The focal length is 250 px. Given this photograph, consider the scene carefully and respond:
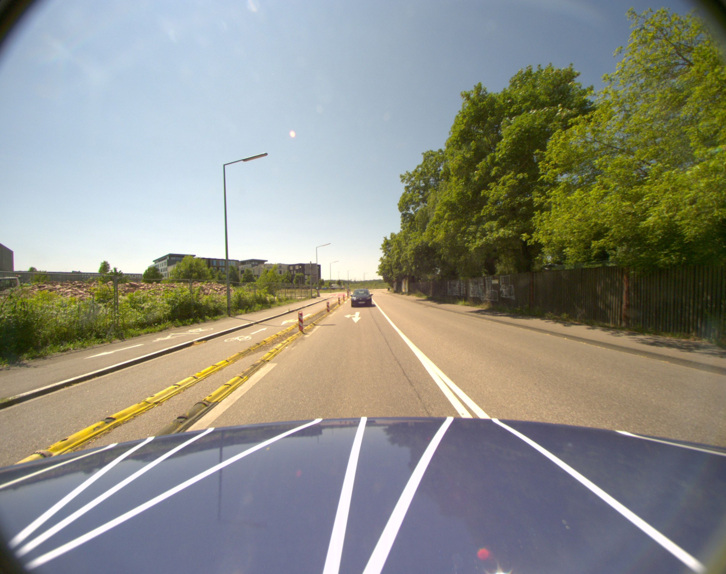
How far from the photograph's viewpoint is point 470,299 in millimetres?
18581

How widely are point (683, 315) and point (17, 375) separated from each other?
617 inches

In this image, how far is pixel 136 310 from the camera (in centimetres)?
1057

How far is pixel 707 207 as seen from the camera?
171 inches

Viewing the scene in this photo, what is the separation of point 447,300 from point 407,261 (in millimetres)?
4912

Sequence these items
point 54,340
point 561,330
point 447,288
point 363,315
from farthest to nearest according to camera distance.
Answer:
1. point 447,288
2. point 363,315
3. point 561,330
4. point 54,340

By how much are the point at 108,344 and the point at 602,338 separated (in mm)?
14366

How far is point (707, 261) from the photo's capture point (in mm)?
5994

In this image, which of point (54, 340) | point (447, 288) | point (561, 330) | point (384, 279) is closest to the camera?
point (54, 340)

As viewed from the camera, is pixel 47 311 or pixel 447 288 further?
pixel 447 288

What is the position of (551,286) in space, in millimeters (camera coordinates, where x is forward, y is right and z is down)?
(11204, 8221, -136)

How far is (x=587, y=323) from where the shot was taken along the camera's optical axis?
9536mm

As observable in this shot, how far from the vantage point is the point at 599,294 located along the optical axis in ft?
30.1

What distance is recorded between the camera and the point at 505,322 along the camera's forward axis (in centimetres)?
1112

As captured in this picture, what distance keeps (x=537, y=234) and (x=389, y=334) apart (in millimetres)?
6505

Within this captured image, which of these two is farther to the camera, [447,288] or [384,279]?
[384,279]

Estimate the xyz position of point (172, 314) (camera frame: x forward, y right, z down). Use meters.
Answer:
(10.53, -7.94, 1.00)

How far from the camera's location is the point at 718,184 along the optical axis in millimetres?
4816

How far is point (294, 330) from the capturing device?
1038 centimetres

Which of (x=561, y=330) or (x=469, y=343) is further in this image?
(x=561, y=330)

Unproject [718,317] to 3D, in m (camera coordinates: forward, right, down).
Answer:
(6.22, 8.66, 0.67)

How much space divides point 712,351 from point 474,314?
27.6 ft

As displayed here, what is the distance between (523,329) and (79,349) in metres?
13.6
